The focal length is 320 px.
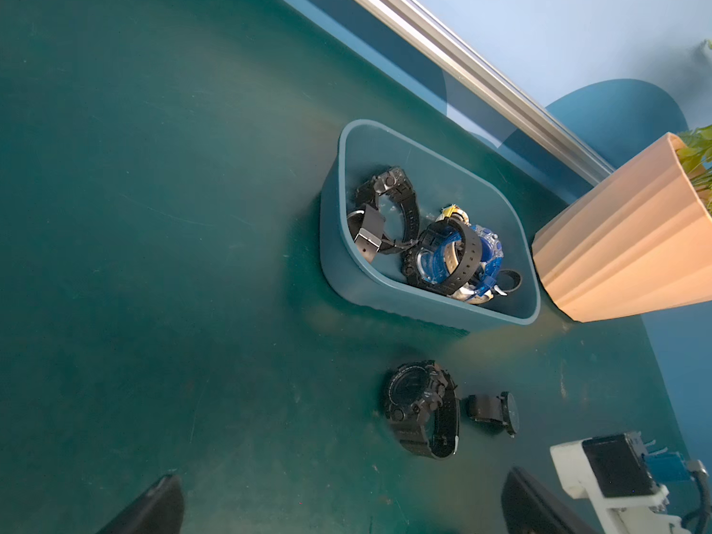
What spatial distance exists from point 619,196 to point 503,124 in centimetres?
19.8

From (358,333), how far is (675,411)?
64.3 cm

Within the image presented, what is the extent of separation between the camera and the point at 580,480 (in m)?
0.194

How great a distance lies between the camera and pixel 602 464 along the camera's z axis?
19.1cm

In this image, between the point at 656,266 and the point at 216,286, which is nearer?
the point at 216,286

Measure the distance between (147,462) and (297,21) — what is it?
1.479ft

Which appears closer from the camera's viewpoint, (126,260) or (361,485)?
(126,260)

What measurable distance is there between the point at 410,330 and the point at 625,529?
18.6 centimetres

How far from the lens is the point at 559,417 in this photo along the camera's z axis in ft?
1.274

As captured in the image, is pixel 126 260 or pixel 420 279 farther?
pixel 420 279

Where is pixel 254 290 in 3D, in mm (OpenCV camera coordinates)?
(-79, 18, 245)

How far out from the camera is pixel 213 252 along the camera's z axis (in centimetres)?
23.9

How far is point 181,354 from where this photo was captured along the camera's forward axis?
20.3 cm

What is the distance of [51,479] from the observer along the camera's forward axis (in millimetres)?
151

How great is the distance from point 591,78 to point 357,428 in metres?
0.550

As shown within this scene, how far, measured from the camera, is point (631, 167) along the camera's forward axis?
1.311 ft

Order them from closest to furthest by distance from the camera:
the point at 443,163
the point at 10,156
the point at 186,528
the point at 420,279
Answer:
the point at 186,528 < the point at 10,156 < the point at 420,279 < the point at 443,163

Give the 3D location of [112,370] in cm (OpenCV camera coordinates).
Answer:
(-14.4, 5.7, 18.1)

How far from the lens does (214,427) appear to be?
0.646ft

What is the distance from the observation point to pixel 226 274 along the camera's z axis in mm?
238

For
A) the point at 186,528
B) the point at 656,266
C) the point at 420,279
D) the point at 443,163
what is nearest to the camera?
the point at 186,528

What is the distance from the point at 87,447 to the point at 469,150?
0.544m

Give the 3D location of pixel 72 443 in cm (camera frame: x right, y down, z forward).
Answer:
(-15.2, 8.8, 16.0)
